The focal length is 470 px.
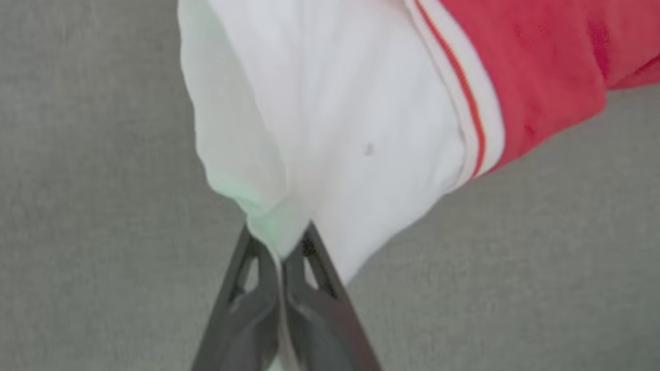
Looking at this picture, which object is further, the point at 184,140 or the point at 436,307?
the point at 436,307

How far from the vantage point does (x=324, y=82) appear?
4.96 inches

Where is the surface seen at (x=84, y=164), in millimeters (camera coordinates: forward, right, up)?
(178, -96, 8)

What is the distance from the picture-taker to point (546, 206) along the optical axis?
21.5 centimetres

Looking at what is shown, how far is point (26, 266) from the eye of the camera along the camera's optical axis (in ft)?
0.59

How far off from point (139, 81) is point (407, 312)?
5.80 inches

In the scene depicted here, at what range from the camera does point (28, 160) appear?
0.17 meters

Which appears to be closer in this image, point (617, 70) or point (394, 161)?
point (394, 161)

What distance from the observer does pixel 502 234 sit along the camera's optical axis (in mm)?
213

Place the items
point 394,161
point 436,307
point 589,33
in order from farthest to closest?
1. point 436,307
2. point 589,33
3. point 394,161

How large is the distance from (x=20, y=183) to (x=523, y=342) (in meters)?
0.23

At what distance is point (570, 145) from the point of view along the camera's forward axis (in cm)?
21.3

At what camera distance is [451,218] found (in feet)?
0.68

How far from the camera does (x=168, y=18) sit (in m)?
0.18

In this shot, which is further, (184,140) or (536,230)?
(536,230)

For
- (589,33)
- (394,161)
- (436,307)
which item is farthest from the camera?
(436,307)

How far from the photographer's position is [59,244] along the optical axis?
0.18 m

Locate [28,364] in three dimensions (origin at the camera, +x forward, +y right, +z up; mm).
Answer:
(184, -123, -74)

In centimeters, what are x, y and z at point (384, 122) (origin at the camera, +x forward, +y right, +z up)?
(13.3, 1.5, 1.8)

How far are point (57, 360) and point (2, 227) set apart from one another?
5.9cm

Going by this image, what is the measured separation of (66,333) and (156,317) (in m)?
0.04

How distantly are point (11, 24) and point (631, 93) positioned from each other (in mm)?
263

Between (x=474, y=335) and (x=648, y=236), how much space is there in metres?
0.09
